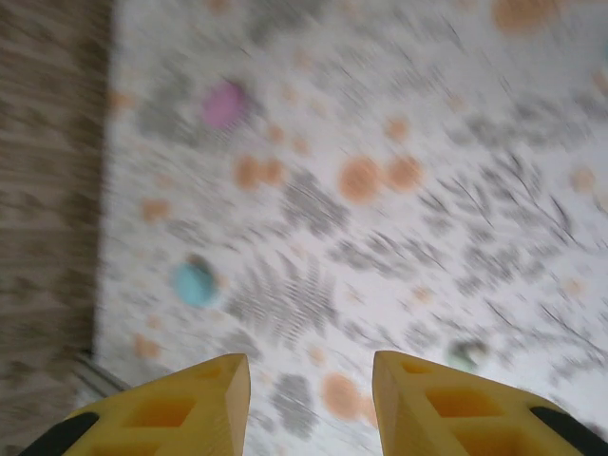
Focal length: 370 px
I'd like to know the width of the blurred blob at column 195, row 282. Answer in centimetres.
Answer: 4.7
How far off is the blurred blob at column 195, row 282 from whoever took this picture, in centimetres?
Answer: 43.1
